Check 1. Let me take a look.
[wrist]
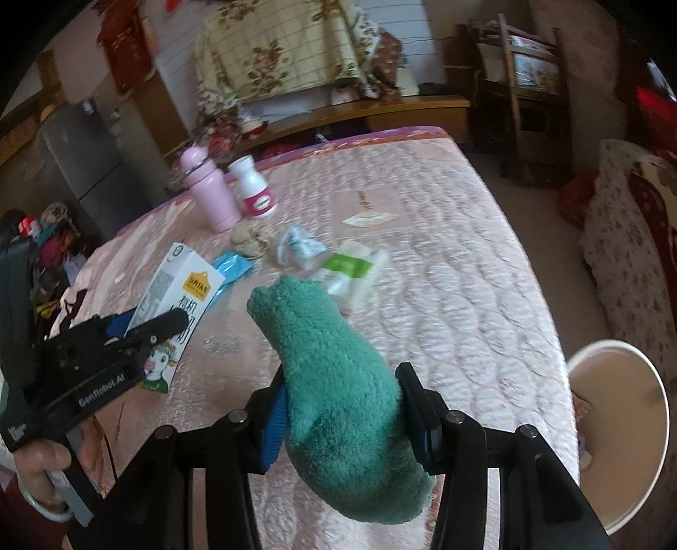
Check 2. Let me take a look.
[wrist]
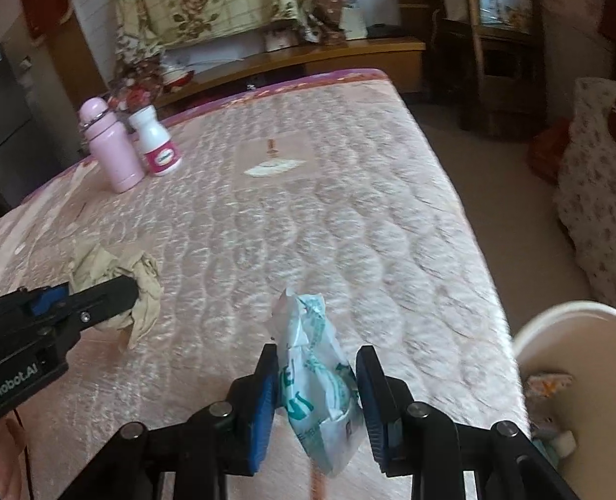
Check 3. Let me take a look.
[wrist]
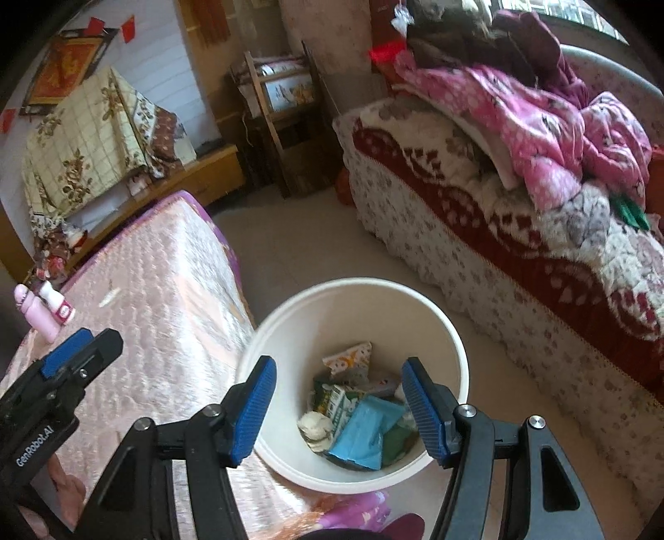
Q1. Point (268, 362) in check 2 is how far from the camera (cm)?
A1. Roughly 10.2 centimeters.

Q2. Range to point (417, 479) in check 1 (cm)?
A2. Roughly 8.2 centimeters.

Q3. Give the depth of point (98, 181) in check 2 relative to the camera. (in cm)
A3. Roughly 52.8 centimeters.

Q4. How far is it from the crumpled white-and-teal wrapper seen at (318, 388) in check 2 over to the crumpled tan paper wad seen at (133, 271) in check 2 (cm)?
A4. Roughly 12.2 centimeters.

